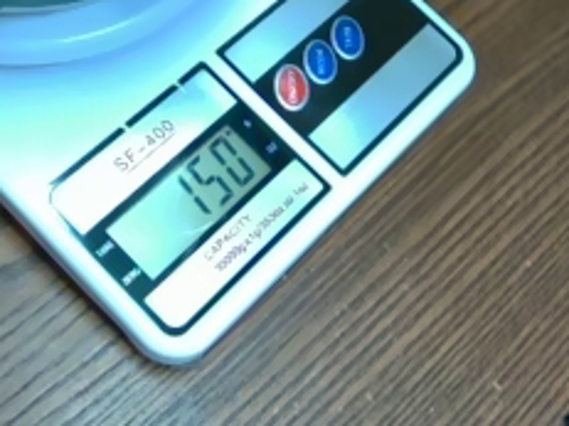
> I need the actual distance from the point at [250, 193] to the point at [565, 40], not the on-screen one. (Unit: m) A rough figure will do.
Approximately 0.15 m.
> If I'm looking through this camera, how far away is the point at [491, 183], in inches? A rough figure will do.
Its depth is about 11 in.
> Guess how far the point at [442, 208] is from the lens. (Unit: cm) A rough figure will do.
I'd estimate 27 cm.
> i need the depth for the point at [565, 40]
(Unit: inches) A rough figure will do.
It's roughly 12 in from the lens.
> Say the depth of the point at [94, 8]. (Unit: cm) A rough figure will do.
About 22 cm from the camera.
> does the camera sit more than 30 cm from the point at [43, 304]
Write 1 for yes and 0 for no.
0
